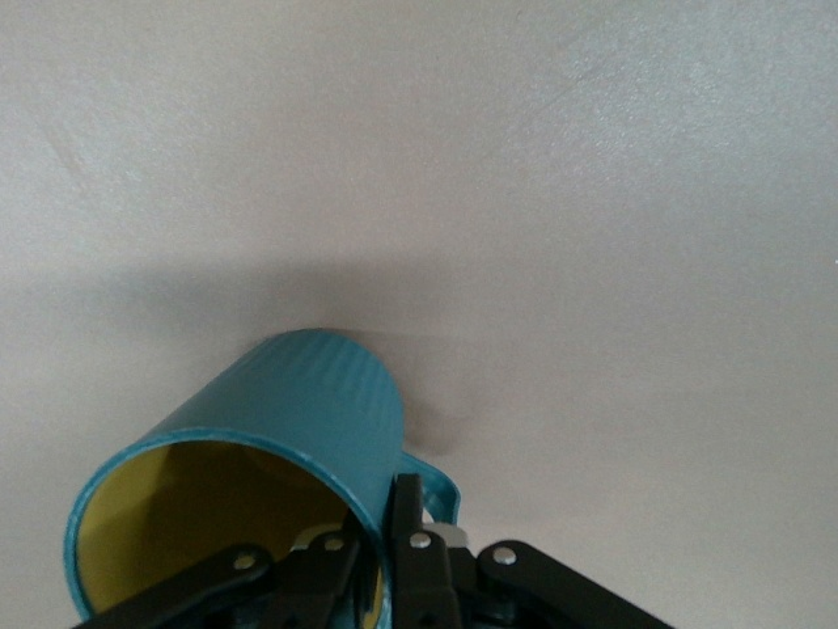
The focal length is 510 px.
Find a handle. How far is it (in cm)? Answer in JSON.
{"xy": [440, 494], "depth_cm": 19.9}
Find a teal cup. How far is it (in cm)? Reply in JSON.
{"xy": [286, 444], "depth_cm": 11.6}
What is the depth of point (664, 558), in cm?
22.8
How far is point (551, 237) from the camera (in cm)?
19.5
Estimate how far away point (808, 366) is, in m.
0.204
